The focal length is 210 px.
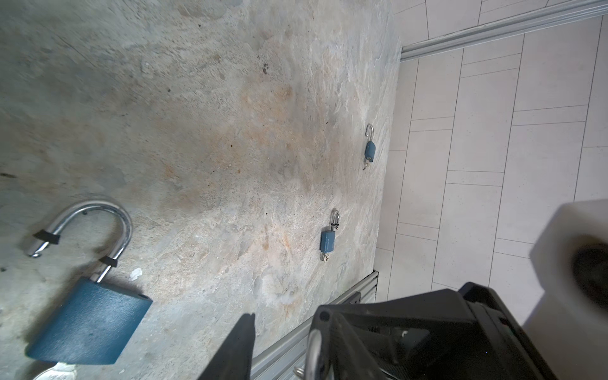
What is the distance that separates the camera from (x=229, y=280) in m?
0.225

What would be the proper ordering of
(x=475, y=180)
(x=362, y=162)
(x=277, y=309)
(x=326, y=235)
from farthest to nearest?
(x=475, y=180)
(x=362, y=162)
(x=326, y=235)
(x=277, y=309)

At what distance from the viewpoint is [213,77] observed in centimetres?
18.6

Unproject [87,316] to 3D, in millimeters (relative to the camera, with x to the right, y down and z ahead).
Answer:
(-119, 61, 122)

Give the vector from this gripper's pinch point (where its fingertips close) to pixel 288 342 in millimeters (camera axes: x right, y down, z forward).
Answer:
(-6, 147, 229)

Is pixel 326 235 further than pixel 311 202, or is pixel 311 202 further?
pixel 326 235

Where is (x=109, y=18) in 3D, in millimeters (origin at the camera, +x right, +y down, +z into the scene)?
(-111, -104, 128)

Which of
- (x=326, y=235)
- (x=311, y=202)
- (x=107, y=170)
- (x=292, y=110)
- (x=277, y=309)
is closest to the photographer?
(x=107, y=170)

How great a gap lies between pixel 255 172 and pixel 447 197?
0.689m

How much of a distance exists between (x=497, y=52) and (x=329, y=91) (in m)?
0.647

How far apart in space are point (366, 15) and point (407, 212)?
1.802ft

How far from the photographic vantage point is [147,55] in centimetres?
14.6

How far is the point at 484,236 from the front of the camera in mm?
617

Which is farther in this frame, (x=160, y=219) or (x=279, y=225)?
(x=279, y=225)

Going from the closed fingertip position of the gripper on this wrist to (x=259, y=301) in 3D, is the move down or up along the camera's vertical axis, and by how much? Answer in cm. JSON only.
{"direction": "down", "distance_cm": 6.6}

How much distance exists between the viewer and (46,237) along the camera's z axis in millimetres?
112

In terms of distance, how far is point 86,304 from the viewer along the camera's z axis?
122 mm

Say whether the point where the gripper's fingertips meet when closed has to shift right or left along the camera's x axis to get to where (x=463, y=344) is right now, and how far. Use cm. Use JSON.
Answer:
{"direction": "right", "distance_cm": 9.0}

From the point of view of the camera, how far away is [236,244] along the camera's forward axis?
22.6cm

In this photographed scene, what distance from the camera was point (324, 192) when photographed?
376mm

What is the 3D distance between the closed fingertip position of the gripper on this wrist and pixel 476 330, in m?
0.093

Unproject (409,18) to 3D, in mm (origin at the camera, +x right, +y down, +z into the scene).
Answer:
(345, -513, 632)

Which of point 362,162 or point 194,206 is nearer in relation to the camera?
point 194,206

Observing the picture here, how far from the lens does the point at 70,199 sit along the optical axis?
4.84 inches

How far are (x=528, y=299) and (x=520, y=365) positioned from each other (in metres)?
0.722

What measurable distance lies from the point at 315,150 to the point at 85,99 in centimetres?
26.5

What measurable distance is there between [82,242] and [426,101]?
2.945 feet
